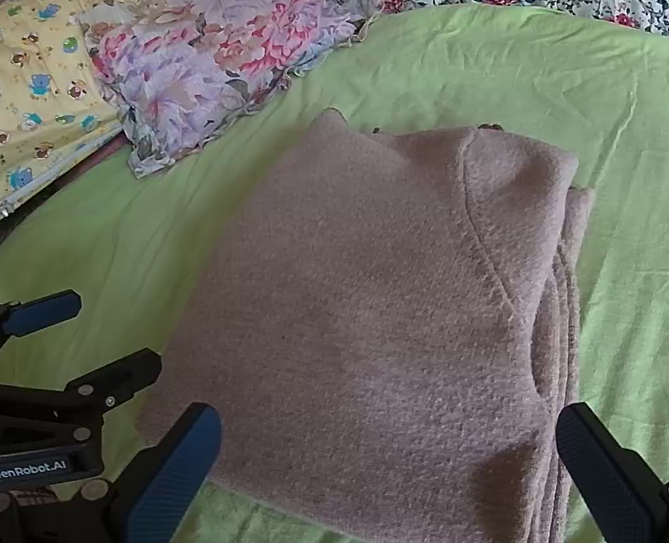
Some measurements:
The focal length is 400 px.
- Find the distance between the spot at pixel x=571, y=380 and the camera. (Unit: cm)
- 16.3 centimetres
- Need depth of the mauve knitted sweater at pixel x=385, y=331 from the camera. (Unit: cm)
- 17.4 centimetres
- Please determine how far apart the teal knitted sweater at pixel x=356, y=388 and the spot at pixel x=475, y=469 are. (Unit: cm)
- This photo doesn't show any teal knitted sweater.
